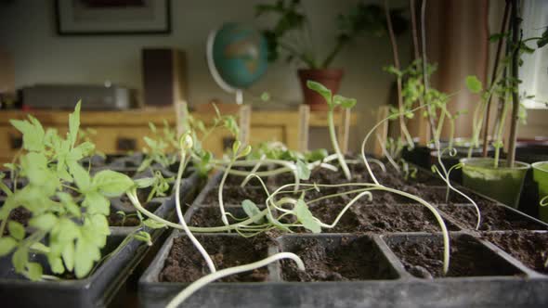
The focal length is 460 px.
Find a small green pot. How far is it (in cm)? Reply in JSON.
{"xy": [495, 179], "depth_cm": 62.1}
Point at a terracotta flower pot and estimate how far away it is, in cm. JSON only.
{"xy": [322, 79], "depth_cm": 165.6}
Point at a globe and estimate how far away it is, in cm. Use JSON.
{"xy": [238, 55], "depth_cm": 171.3}
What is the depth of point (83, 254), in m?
0.379
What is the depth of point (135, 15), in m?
1.947
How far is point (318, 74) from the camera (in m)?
1.643
